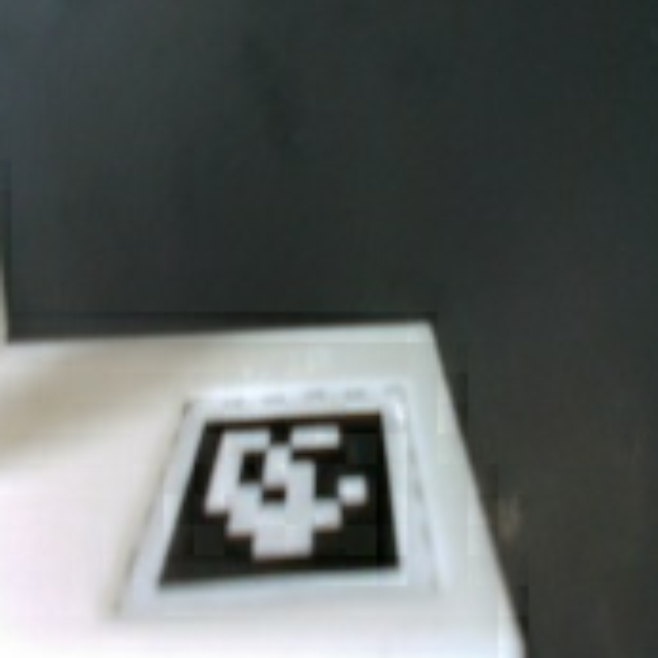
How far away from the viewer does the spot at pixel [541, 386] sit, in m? 0.140 meters
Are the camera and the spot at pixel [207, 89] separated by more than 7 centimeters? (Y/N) Y
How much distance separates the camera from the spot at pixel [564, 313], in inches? 5.4 inches
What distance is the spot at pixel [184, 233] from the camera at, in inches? 5.5 inches
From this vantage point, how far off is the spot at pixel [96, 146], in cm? 13.8 centimeters
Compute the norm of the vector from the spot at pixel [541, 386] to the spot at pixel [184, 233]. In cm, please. 8.6 centimeters
